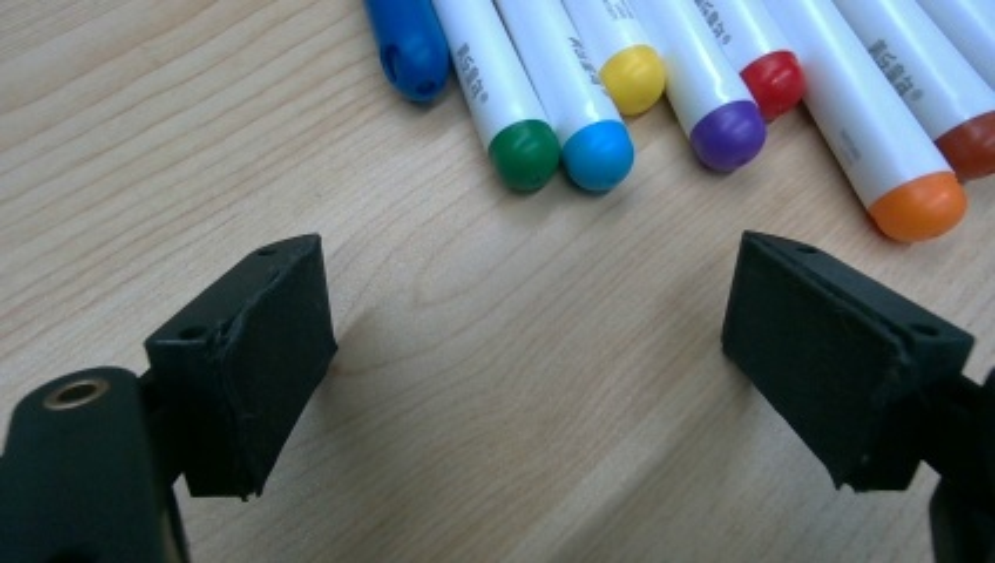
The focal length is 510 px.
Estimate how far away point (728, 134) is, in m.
0.108
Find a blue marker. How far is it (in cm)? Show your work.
Position in the image: (404, 26)
Edge pixels: (381, 55), (442, 38)
Apparent size = √((442 − 381)² + (55 − 38)²) = 63 px
Real size ≈ 1.5 cm
Distance = focal length × real size / apparent size = 510 × 1.5 / 63 = 12.1 cm
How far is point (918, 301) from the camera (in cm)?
10.3
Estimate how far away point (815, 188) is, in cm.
11.6
